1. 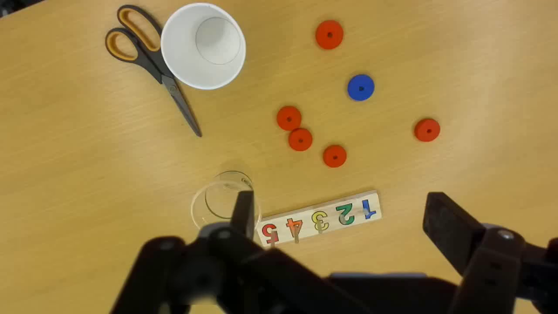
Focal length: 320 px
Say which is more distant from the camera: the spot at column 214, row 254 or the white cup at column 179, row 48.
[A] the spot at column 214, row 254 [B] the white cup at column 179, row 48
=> [B]
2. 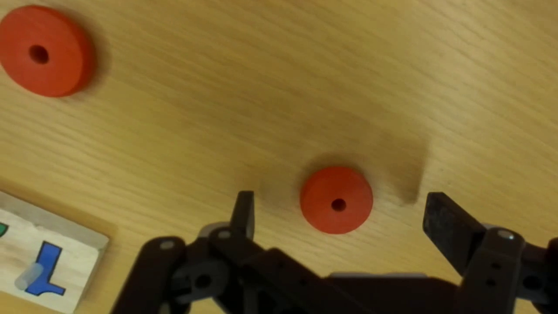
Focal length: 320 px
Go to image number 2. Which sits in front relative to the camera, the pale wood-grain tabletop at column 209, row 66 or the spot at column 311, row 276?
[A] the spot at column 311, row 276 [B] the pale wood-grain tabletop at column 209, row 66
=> [A]
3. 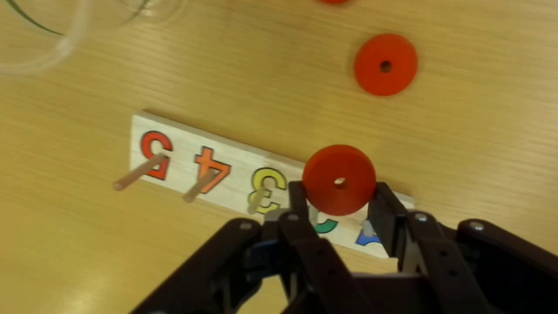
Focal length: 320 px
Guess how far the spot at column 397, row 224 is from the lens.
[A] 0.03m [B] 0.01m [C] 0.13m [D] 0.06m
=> [C]
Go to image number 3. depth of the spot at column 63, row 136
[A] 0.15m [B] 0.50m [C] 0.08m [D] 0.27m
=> [D]
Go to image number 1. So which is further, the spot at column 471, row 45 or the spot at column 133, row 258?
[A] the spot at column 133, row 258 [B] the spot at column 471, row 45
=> [A]
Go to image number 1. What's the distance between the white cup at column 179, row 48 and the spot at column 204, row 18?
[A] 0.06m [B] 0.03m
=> [A]
